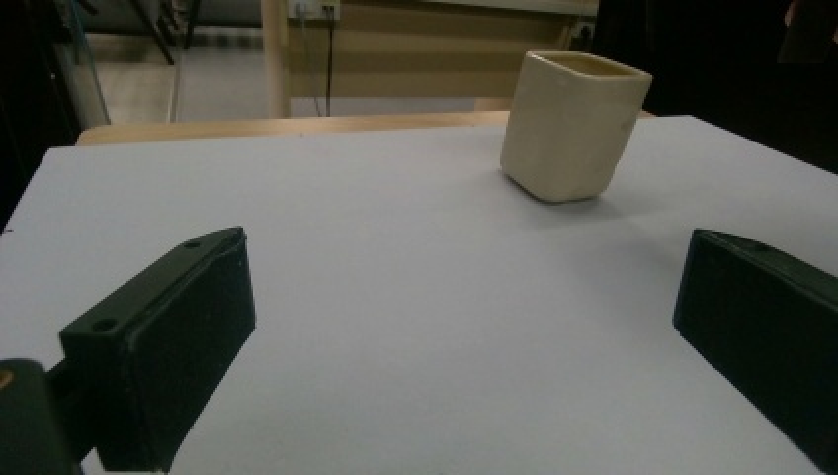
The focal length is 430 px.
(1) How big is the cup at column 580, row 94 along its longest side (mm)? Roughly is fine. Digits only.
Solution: 137
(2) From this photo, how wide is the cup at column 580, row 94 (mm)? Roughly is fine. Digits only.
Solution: 95
